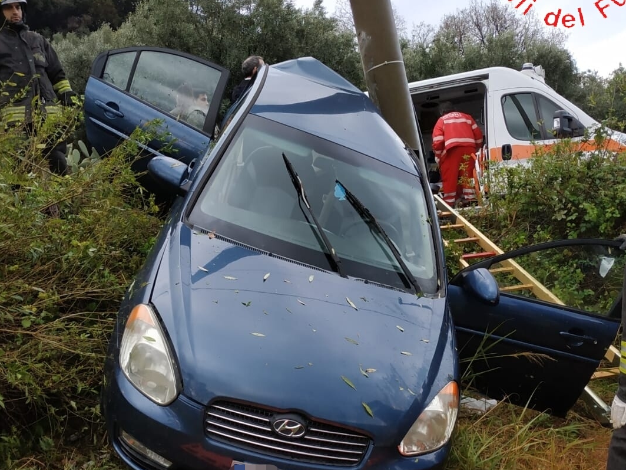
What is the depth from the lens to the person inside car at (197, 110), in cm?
589.8
